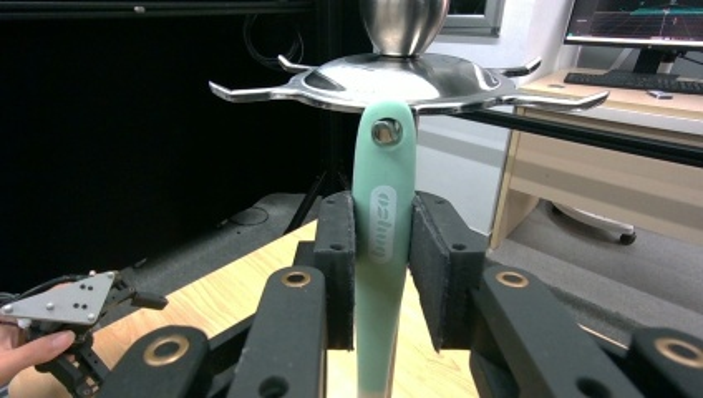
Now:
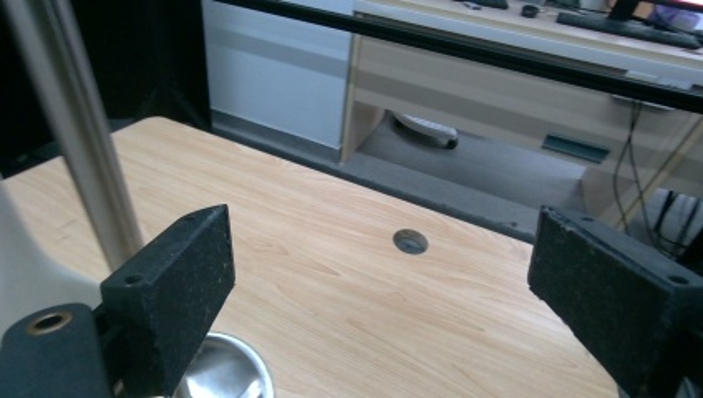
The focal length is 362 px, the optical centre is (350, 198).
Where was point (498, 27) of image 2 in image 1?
[697, 118]
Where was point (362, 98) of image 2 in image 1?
[518, 187]
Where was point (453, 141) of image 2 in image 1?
[629, 236]
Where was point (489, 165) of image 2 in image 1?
[685, 269]
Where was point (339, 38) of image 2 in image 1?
[497, 131]
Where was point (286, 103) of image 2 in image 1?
[437, 187]
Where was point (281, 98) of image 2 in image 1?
[432, 183]
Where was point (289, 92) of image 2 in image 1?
[441, 177]
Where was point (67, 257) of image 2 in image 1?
hidden
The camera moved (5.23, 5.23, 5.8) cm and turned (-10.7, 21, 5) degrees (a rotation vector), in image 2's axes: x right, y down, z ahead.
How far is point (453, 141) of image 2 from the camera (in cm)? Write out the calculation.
In image 1: (629, 236)
Lens distortion: small
With the camera's turn undone = (629, 236) rotated by (10.7, -21, -5) degrees = (458, 152)
Parallax in y = 152 - 141 = 11 px
Pixels from centre = 152 - 198 = -46 px
Depth = (focal length · move down - pixels from centre · move ahead) / parallax = (362 · 5.23 - (-46) · 5.8) / 11 = (1893.26 - (-266.8)) / 11 = 2160.06 / 11 = 196.4 cm
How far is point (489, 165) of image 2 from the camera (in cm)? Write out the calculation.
In image 1: (685, 269)
Lens distortion: small
With the camera's turn undone = (685, 269) rotated by (10.7, -21, -5) degrees = (494, 174)
Parallax in y = 174 - 165 = 9 px, too small to triangulate
Depth ≈ 191.3 cm
